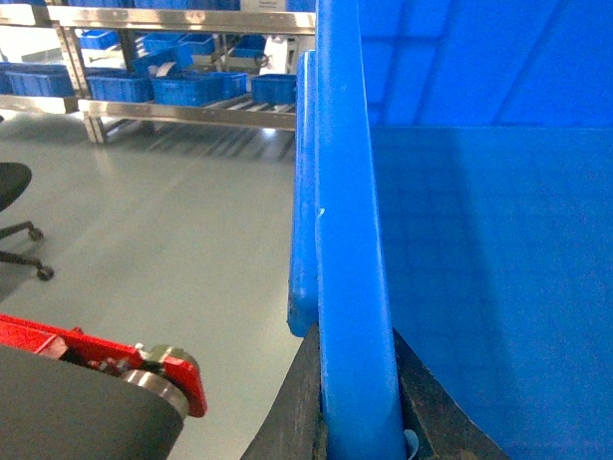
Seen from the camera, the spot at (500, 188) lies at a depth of 30cm.
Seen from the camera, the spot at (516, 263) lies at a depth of 27cm.
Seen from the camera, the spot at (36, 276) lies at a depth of 180cm.
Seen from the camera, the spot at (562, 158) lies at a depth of 31cm.
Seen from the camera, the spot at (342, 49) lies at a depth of 13cm.
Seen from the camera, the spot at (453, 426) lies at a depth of 7cm.
